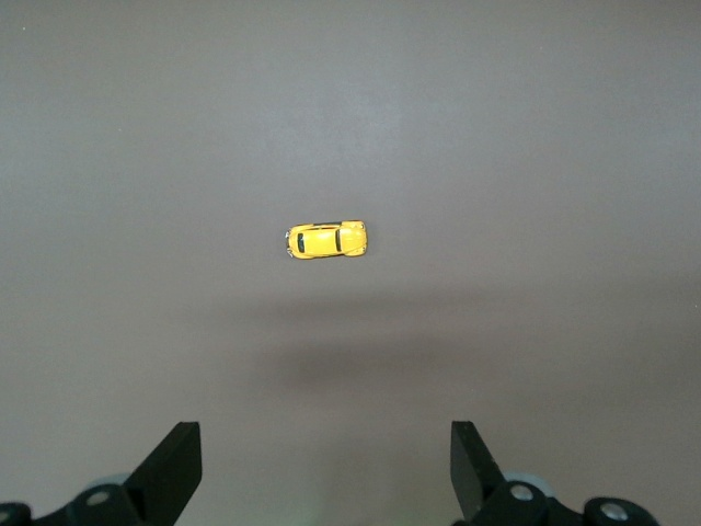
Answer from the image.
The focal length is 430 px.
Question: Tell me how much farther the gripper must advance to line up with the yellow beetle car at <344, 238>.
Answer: 41.1 cm

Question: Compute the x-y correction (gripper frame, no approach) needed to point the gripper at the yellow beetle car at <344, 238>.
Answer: 0.3 cm to the left, 6.6 cm up

